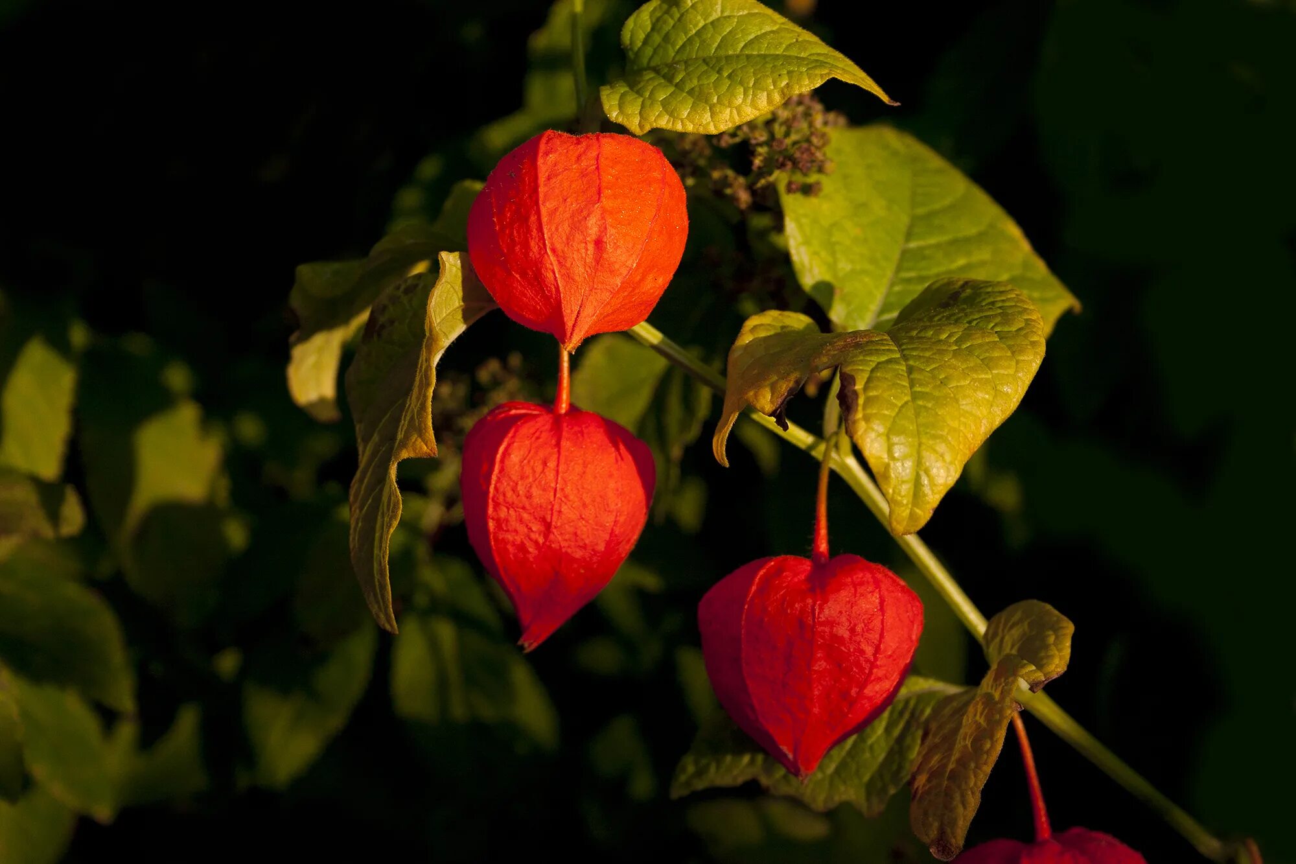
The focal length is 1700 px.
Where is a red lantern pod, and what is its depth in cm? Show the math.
Location: (553, 506)
Endpoints: (538, 643), (556, 413)
Span in the image = √((556 - 538)² + (643 - 413)²) = 231 px
True span ≈ 4.8 cm
Distance from the camera = focal length × true span / span in the image = 1700 × 4.8 / 231 = 35.3 cm
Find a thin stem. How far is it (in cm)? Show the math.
Location: (960, 607)
Endpoints: (644, 322), (1230, 856)
Span in the image = √((1230 - 644)² + (856 - 322)²) = 793 px
True span ≈ 19.1 cm
Distance from the camera = focal length × true span / span in the image = 1700 × 19.1 / 793 = 40.9 cm
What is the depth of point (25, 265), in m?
0.579
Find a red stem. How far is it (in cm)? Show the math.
Location: (821, 506)
Endpoints: (818, 563), (829, 437)
Span in the image = √((829 - 818)² + (563 - 437)²) = 126 px
True span ≈ 2.8 cm
Distance from the camera = focal length × true span / span in the image = 1700 × 2.8 / 126 = 37.8 cm
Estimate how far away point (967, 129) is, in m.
0.530
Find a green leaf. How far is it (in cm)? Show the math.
Location: (400, 405)
Endpoints: (369, 610), (444, 252)
Span in the image = √((444 - 369)² + (610 - 252)²) = 366 px
True span ≈ 7.8 cm
Distance from the camera = focal length × true span / span in the image = 1700 × 7.8 / 366 = 36.2 cm
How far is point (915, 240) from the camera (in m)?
0.449
